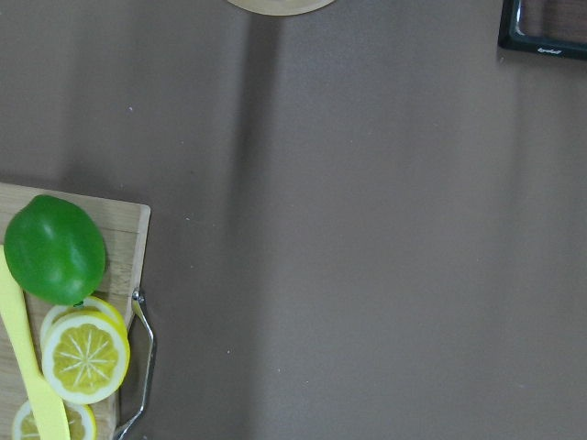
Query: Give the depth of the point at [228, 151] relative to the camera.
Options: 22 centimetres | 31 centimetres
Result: 31 centimetres
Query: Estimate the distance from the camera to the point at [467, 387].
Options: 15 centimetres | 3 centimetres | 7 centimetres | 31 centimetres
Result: 31 centimetres
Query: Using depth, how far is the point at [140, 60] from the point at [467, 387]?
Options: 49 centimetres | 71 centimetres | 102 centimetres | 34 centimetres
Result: 34 centimetres
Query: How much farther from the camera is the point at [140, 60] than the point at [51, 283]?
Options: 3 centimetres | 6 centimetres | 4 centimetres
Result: 6 centimetres
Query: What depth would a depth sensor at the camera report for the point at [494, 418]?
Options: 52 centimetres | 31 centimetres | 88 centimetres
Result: 31 centimetres
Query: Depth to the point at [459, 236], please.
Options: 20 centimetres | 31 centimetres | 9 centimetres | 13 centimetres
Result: 31 centimetres
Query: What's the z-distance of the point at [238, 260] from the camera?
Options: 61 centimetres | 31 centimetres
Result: 31 centimetres
